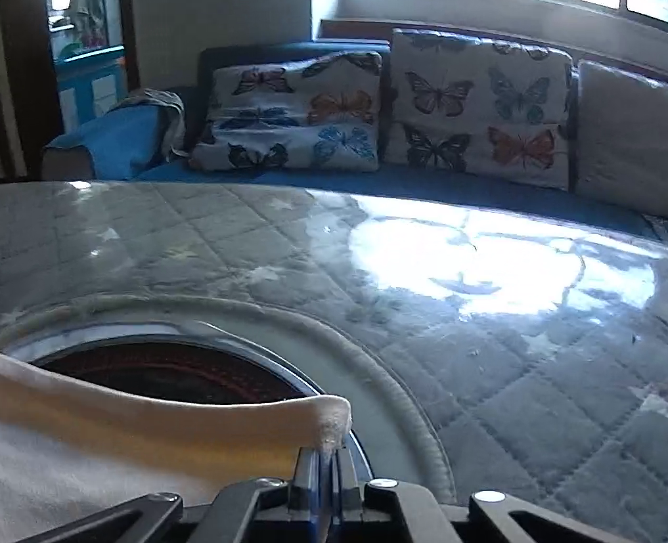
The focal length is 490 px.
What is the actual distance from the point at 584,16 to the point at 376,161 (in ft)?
4.896

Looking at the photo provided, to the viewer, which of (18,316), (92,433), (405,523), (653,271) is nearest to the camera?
(405,523)

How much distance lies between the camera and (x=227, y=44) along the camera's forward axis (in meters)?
1.797

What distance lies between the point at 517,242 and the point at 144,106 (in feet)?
4.890

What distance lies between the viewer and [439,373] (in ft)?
0.785

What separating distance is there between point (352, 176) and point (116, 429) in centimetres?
131.6

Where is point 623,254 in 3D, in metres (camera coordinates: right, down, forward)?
(0.242, -0.022, 0.360)

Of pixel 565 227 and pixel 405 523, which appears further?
pixel 565 227

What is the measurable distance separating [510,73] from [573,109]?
0.249 meters

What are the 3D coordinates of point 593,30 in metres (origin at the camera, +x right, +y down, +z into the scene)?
(1.244, -1.221, 1.931)

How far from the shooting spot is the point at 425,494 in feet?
0.291

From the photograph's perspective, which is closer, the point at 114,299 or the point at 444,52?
the point at 114,299

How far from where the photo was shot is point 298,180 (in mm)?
1397

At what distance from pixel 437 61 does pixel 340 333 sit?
144.0 centimetres

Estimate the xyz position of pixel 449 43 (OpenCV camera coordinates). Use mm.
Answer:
(373, -756, 1444)

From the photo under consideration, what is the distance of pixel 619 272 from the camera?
1.092 feet

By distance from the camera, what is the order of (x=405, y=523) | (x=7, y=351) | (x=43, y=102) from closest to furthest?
1. (x=405, y=523)
2. (x=7, y=351)
3. (x=43, y=102)

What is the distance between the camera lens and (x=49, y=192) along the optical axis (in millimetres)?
484

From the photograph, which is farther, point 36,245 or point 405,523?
point 36,245

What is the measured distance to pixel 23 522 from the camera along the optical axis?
0.153 m

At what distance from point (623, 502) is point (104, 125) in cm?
156.4

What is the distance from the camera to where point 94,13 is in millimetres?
3298

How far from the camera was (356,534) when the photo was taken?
85 mm
